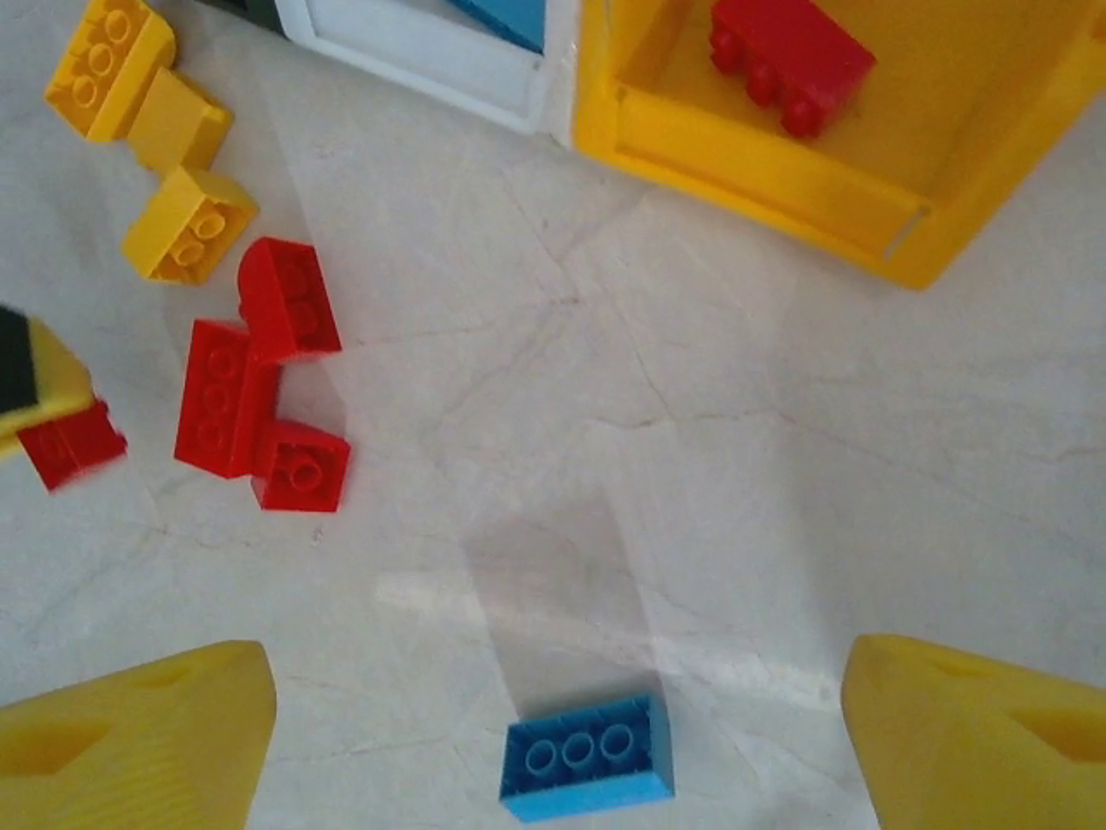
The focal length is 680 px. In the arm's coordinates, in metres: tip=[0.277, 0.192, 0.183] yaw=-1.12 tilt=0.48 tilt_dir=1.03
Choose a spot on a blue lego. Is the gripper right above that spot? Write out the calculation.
Blue lego: pixel (593, 759)
Where the gripper would land: (678, 481)
Offset right in the picture ≈ -0.029 m
Offset up in the picture ≈ -0.103 m
Picture right, in the arm's axes = (cos(yaw), sin(yaw)) = (cos(-1.12), sin(-1.12)) = (0.436, -0.900)
Picture up, in the arm's axes = (-sin(yaw), cos(yaw)) = (0.900, 0.436)
Move = offset right * picture right + offset up * picture up = -0.029 * (0.436, -0.900) + (-0.103) * (0.900, 0.436) = (-0.105, -0.019) m
Goal = tip + move = (0.277, 0.192) + (-0.105, -0.019) = (0.172, 0.173) m
Distance to move = sqrt((-0.105)^2 + (-0.019)^2) = 0.107 m
Lined up (within 0.02 m)? 0.107 >= 0.02, so no
